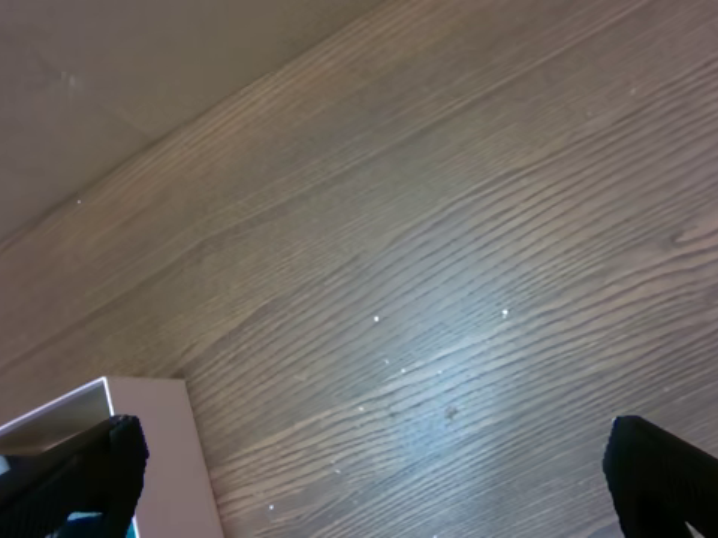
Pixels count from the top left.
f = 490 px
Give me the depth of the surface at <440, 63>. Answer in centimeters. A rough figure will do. ~50 cm
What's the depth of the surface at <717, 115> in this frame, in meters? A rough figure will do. ~0.40 m
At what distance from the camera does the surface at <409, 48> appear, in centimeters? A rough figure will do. ~51 cm
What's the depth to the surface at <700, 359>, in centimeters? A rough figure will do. ~36 cm
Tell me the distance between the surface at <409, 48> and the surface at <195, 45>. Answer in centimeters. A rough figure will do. ~22 cm
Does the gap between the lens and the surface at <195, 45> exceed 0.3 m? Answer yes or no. Yes
